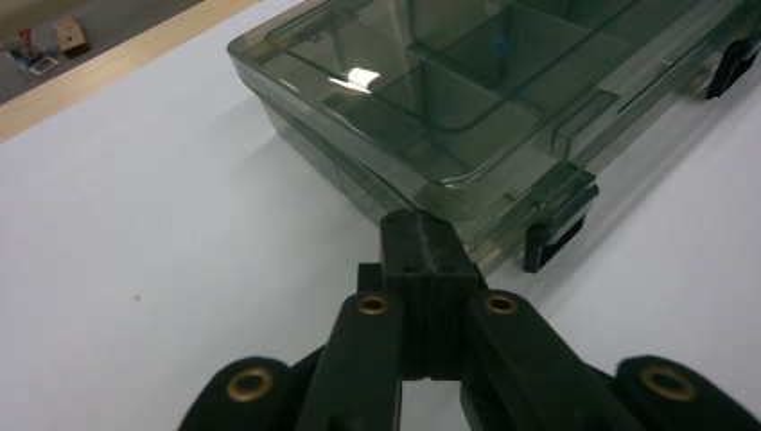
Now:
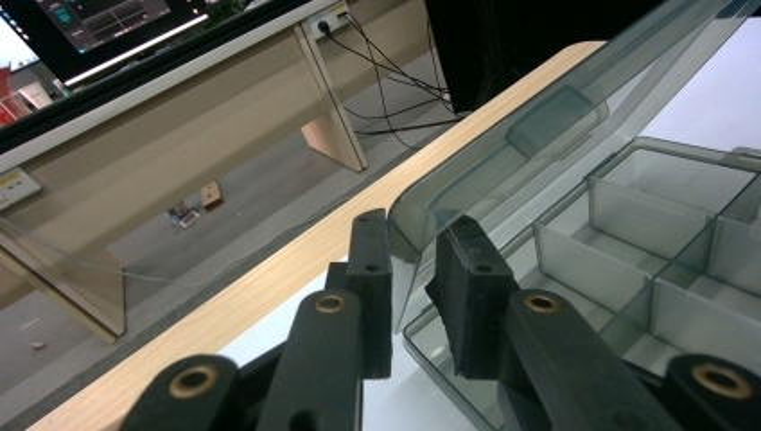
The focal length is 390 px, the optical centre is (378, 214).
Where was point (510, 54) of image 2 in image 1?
out of view
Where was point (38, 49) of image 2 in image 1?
out of view
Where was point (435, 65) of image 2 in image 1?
out of view
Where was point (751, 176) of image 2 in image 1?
out of view
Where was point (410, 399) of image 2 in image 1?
[257, 153]
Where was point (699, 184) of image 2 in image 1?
out of view
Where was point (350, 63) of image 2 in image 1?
out of view
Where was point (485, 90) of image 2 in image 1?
out of view
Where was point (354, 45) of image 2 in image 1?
out of view
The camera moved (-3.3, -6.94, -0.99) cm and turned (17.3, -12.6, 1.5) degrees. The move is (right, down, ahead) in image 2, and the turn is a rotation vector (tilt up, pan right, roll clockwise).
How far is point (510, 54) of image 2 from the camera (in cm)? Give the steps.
In image 1: out of view, so can't triangulate
Depth ≈ 129.7 cm
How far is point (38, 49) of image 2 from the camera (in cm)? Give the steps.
In image 1: out of view, so can't triangulate
Depth ≈ 152.1 cm
